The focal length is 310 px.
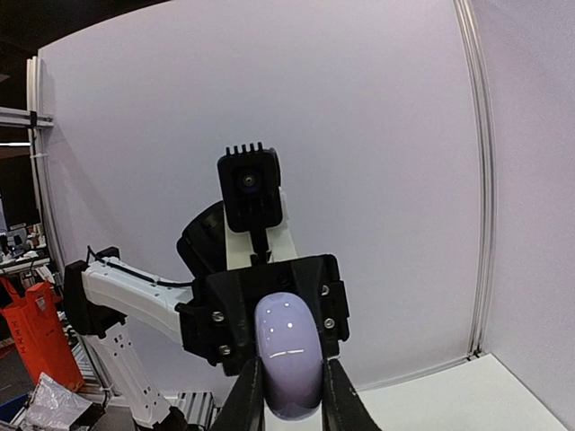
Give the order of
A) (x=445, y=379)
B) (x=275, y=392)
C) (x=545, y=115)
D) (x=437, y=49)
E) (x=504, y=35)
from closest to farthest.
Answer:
(x=275, y=392), (x=545, y=115), (x=504, y=35), (x=437, y=49), (x=445, y=379)

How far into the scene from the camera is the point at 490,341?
0.649m

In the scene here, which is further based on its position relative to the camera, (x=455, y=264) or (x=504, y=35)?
(x=455, y=264)

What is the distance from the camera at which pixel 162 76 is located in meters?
0.548

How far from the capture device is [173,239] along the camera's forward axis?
0.611 meters

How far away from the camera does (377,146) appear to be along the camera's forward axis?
0.601 m

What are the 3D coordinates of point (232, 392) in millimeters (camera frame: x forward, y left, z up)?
(71, 15, -47)

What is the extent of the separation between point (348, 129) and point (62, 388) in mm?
947

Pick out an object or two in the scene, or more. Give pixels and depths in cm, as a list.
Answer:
- case (288, 359): 8.4 cm

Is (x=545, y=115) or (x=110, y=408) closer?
(x=545, y=115)

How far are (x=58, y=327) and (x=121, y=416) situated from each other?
30.3cm

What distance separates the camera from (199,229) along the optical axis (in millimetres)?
266

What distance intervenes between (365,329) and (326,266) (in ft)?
1.800

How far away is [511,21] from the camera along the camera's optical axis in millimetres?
418

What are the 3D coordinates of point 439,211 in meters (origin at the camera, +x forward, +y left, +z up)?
(0.635, -0.340, 0.007)

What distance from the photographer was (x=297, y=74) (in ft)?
1.853

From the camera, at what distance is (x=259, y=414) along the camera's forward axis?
0.078 meters

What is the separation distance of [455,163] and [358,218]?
0.869 feet
